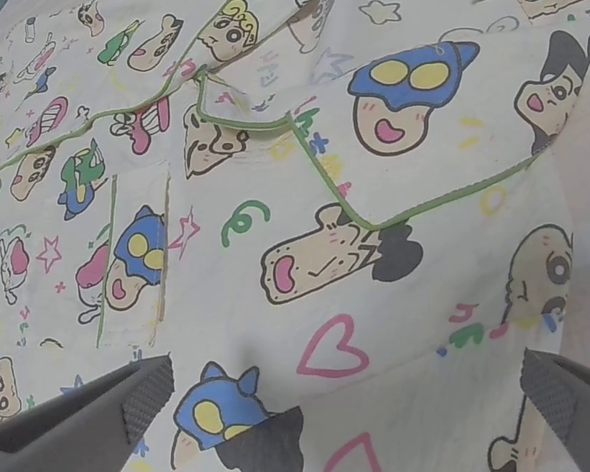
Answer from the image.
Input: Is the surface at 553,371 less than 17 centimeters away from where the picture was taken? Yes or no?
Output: Yes
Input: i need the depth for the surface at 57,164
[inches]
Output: 9.3 inches
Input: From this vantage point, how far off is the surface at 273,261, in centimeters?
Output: 14.2 centimeters
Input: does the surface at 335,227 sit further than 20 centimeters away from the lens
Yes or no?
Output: No
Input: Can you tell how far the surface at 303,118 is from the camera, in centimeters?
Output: 14.2 centimeters
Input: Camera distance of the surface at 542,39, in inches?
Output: 4.4 inches
